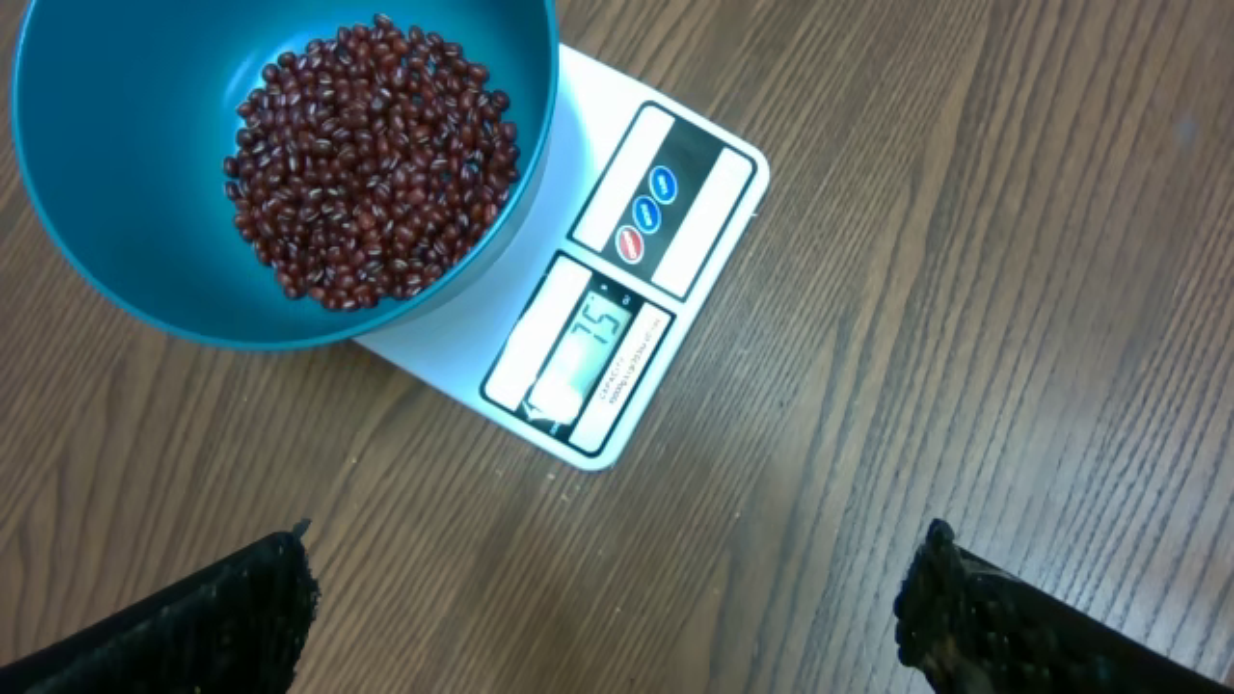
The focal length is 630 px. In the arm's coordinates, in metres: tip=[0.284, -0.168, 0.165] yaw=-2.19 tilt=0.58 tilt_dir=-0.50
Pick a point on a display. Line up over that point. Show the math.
Display: pixel (592, 334)
Going straight down, the gripper lands at: (648, 475)
Error right in the picture ≈ -0.023 m
Error up in the picture ≈ 0.058 m
Picture right, in the arm's axes = (cos(yaw), sin(yaw)) = (cos(-2.19), sin(-2.19)) = (-0.580, -0.814)
Picture up, in the arm's axes = (-sin(yaw), cos(yaw)) = (0.814, -0.580)
Move = error right × picture right + error up × picture up = -0.023 × (-0.580, -0.814) + 0.058 × (0.814, -0.580) = (0.061, -0.015) m
New position = tip + move = (0.284, -0.168) + (0.061, -0.015) = (0.345, -0.183) m
Length of the move = √(0.061² + (-0.015)²) = 0.063 m
Lined up already (within 0.02 m)? 0.063 ≥ 0.02, so no
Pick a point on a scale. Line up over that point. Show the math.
Scale: pixel (546, 346)
Going straight down, the gripper lands at: (648, 475)
Error right in the picture ≈ -0.041 m
Error up in the picture ≈ 0.053 m
Picture right, in the arm's axes = (cos(yaw), sin(yaw)) = (cos(-2.19), sin(-2.19)) = (-0.580, -0.814)
Picture up, in the arm's axes = (-sin(yaw), cos(yaw)) = (0.814, -0.580)
Move = error right × picture right + error up × picture up = -0.041 × (-0.580, -0.814) + 0.053 × (0.814, -0.580) = (0.067, 0.003) m
New position = tip + move = (0.284, -0.168) + (0.067, 0.003) = (0.351, -0.165) m
Length of the move = √(0.067² + 0.003²) = 0.067 m
Lined up already (within 0.02 m)? 0.067 ≥ 0.02, so no
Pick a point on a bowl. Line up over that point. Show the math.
Bowl: pixel (139, 68)
Going straight down, the gripper lands at: (648, 475)
Error right in the picture ≈ -0.178 m
Error up in the picture ≈ 0.145 m
Picture right, in the arm's axes = (cos(yaw), sin(yaw)) = (cos(-2.19), sin(-2.19)) = (-0.580, -0.814)
Picture up, in the arm's axes = (-sin(yaw), cos(yaw)) = (0.814, -0.580)
Move = error right × picture right + error up × picture up = -0.178 × (-0.580, -0.814) + 0.145 × (0.814, -0.580) = (0.221, 0.061) m
New position = tip + move = (0.284, -0.168) + (0.221, 0.061) = (0.505, -0.107) m
Length of the move = √(0.221² + 0.061²) = 0.229 m
Lined up already (within 0.02 m)? 0.229 ≥ 0.02, so no
